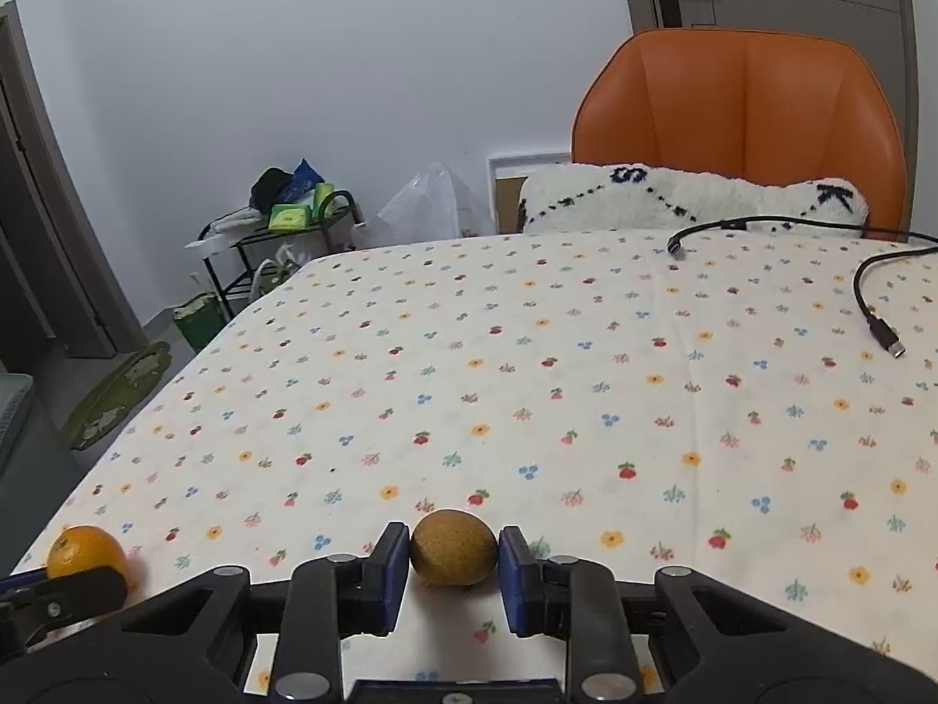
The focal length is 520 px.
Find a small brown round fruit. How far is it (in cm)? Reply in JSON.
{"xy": [451, 556], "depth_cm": 13.4}
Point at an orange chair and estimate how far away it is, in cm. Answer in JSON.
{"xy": [743, 110], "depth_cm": 56.5}
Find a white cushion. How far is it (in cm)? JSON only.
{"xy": [687, 194], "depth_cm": 57.1}
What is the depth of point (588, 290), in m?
0.299
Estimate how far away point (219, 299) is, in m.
1.932
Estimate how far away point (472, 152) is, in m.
1.505
